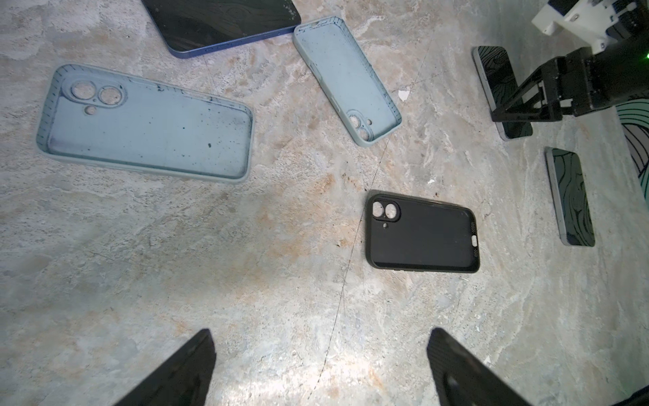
From where the fingers are now, what move reaches the blue-edged phone? Give all three directions.
Answer: Go 92 mm to the left, 144 mm up and 227 mm forward.
How much further along its pointing direction must the tool tip go to reach the level of the black phone case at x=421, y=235?
Answer: Something like 159 mm.
Looking down from my wrist, is the black phone case off to my left?
Answer: No.
